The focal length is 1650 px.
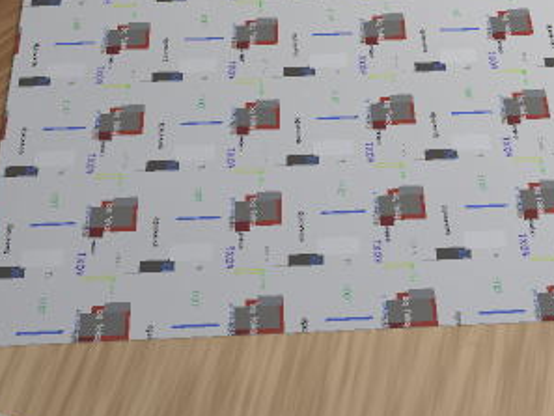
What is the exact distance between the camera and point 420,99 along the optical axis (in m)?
0.664

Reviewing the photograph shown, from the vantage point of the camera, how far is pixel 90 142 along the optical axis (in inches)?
25.73

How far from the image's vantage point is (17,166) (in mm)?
645

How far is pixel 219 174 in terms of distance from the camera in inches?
25.08

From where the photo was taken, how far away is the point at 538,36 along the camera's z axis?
2.264 ft

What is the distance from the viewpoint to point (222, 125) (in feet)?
2.157

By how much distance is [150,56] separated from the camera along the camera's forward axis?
691mm

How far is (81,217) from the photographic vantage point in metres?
0.624
